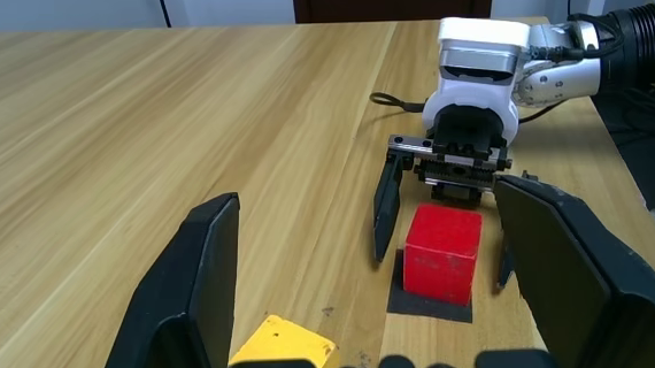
Which way must the yellow block located at x=279, y=339 move to reach the red block located at x=440, y=254, left or right? Format: JSON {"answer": "right"}
Image-space vertical direction needed to move the red block located at x=440, y=254 onto the yellow block located at x=279, y=339: up or down? Format: JSON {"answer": "down"}
Quick check: is the red block located at x=440, y=254 narrow enough for fingers that open to 5.8 cm? Format: JSON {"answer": true}
